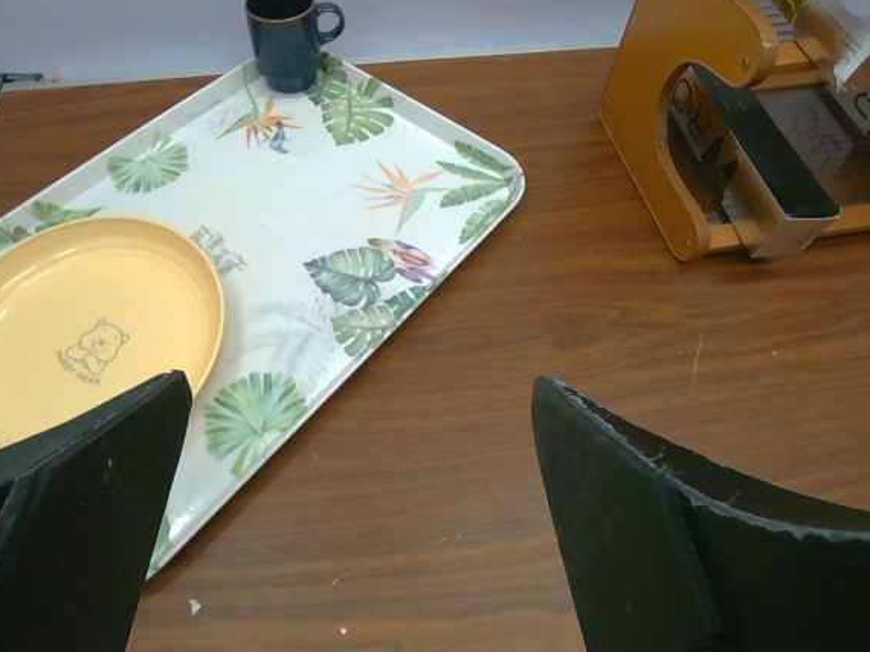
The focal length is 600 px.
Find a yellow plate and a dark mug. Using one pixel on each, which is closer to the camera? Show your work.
Yellow plate: at (77, 332), depth ≈ 42.6 cm
Dark mug: at (286, 35), depth ≈ 52.6 cm
Depths: 42.6 < 52.6
Closer to the camera: yellow plate
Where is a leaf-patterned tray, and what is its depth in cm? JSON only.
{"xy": [473, 177], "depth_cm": 51.9}
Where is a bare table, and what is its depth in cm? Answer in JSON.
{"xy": [579, 316], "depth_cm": 44.8}
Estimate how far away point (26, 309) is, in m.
0.434
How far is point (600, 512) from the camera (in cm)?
10.0
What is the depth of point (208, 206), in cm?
49.7
